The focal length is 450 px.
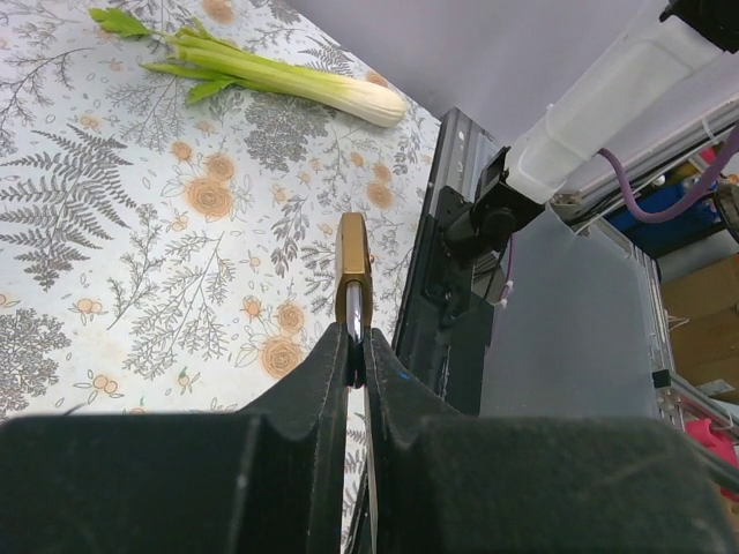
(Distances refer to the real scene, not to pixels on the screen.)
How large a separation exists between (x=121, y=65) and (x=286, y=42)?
0.767 ft

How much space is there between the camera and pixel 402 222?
579mm

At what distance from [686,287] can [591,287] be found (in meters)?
1.74

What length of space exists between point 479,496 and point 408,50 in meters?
0.77

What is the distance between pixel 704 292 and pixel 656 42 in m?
2.14

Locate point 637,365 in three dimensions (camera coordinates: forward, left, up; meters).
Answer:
(0.758, -0.469, -0.142)

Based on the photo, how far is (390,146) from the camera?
63.2cm

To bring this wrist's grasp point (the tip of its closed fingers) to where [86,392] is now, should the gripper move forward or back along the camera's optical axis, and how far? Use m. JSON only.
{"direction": "forward", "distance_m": 0.171}

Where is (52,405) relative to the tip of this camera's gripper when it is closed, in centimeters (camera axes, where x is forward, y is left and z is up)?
(15.7, 21.0, -6.7)

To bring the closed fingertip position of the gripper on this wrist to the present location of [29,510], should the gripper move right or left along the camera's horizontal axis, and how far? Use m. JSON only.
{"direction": "left", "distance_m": 0.021}

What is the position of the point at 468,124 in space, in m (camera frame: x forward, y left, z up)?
(0.776, -0.185, 0.270)

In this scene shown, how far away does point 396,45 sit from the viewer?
694mm

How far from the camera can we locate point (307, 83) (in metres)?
0.54

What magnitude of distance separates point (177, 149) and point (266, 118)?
0.405 feet

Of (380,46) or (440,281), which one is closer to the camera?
(440,281)

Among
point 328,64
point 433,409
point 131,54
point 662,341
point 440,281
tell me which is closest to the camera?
point 433,409

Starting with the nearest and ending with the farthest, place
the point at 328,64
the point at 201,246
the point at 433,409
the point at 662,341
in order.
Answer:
the point at 433,409
the point at 201,246
the point at 328,64
the point at 662,341

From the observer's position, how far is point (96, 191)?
15.11 inches

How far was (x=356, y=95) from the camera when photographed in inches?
22.59

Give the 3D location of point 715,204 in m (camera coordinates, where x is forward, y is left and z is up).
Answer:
(2.123, -1.684, 0.362)

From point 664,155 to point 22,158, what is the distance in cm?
84.6

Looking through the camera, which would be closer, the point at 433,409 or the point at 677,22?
the point at 433,409

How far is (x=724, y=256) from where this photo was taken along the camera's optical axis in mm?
2108

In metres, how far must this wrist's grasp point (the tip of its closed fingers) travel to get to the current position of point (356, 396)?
0.30

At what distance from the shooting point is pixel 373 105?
0.59 meters

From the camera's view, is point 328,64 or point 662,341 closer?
point 328,64

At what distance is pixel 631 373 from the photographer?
28.95 inches
